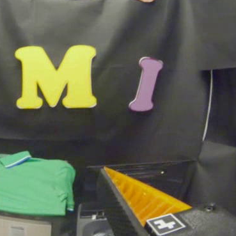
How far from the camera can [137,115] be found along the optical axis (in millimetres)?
1029

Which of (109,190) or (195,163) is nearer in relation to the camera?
(109,190)

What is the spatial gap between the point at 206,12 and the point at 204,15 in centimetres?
2.6

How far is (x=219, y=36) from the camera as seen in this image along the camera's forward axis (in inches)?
29.63

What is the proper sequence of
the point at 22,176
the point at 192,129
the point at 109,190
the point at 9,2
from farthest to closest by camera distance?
the point at 192,129
the point at 9,2
the point at 22,176
the point at 109,190

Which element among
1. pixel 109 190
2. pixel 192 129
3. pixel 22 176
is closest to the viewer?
pixel 109 190

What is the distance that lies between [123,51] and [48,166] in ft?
2.196

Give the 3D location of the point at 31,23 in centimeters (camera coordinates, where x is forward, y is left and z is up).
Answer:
(78.0, 37.2, 49.5)

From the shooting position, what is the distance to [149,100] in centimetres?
101.4

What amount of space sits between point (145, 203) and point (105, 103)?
867 mm

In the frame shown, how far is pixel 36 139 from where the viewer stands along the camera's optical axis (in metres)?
0.927

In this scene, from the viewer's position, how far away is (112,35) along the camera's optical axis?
2.846ft

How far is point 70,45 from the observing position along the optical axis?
849 millimetres

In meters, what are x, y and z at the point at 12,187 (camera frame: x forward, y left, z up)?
(0.395, 0.218, -0.187)

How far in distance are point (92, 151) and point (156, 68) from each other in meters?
0.559

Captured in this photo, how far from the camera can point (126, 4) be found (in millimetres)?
847

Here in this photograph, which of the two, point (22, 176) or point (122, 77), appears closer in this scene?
point (22, 176)

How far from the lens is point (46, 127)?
0.923m

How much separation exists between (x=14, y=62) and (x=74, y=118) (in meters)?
0.407

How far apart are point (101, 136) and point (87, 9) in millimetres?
701

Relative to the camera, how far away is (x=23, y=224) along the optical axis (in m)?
0.336

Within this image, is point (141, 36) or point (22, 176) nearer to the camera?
point (22, 176)

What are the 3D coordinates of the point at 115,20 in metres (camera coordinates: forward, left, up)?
(0.857, -0.016, 0.504)
